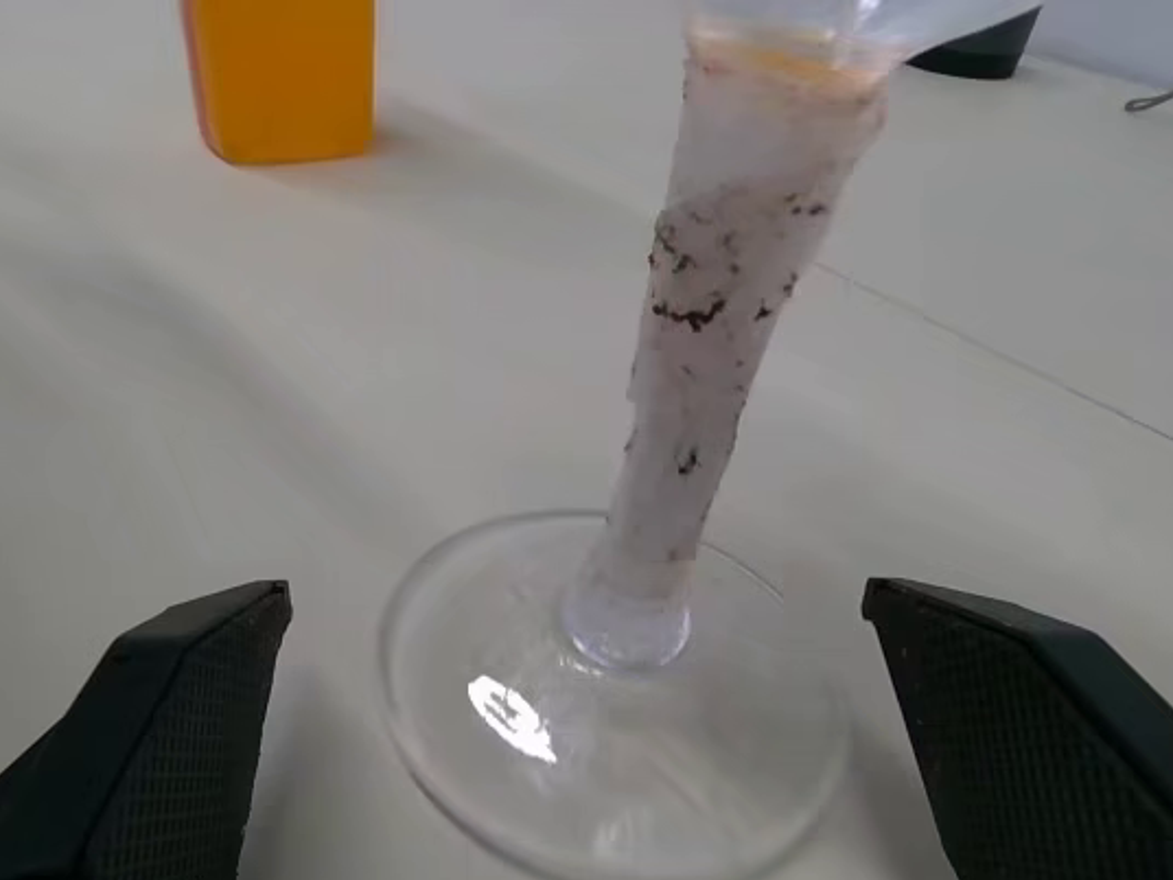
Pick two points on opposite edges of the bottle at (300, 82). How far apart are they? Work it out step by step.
Physical span ≈ 5.5 cm
Edges: (193, 82), (373, 82)
Span in pixels = 373 − 193 = 180 px
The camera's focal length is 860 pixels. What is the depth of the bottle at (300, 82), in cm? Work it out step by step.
Distance from the camera = focal length × physical span ÷ span in pixels = 860 × 5.5 ÷ 180 = 26.3 cm
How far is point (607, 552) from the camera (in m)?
0.116
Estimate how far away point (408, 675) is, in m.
0.122
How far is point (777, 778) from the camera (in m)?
0.113
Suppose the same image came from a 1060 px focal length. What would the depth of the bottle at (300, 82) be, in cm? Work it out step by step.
Distance from the camera = focal length × physical span ÷ span in pixels = 1060 × 5.5 ÷ 180 = 32.4 cm
